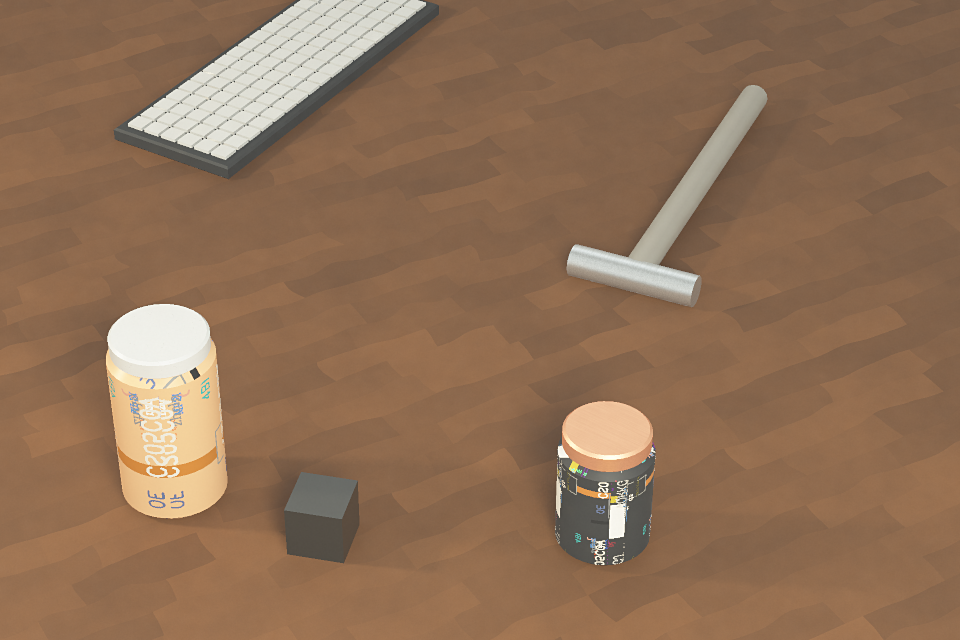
Which is the closer of the two, the hammer seen at (672, 219) or the cube seen at (322, 517)?
[1] the hammer
[2] the cube
2
What's the camera's distance to the keyboard seen at (271, 81)?
[1] 2.02 meters
[2] 1.08 meters
[3] 3.79 meters
[4] 7.09 meters
1
How distant is the jar seen at (605, 483) from the hammer seen at (672, 219)?
[1] 0.22 meters
[2] 0.79 meters
[3] 1.48 meters
[4] 0.42 meters
4
Does the point at (257, 128) or the jar seen at (605, 483) sit farther from the camera?
[1] the point at (257, 128)
[2] the jar seen at (605, 483)
1
what is distance of the point at (459, 339) to the camera
[1] 1.73 meters
[2] 0.90 meters
[3] 3.31 meters
1
What distance is the point at (645, 226) from the camera at?
[1] 0.24 meters
[2] 0.94 meters
[3] 0.48 meters
[4] 1.86 meters
4
From where this photo was taken, how far away is the point at (143, 384)?
[1] 1.47 meters
[2] 0.88 meters
1
Depth reading at the point at (126, 628)?
[1] 1.46 meters
[2] 0.81 meters
1
